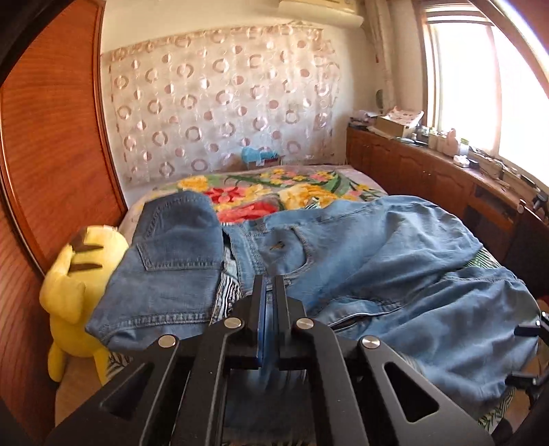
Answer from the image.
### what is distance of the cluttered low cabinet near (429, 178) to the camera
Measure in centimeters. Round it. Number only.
115

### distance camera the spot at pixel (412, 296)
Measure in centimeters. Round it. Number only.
20

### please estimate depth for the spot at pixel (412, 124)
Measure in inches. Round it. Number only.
52

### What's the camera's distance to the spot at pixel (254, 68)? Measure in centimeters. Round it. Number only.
148

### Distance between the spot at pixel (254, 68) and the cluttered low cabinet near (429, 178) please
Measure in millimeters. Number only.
1681

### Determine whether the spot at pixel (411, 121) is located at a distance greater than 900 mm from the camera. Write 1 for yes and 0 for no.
1

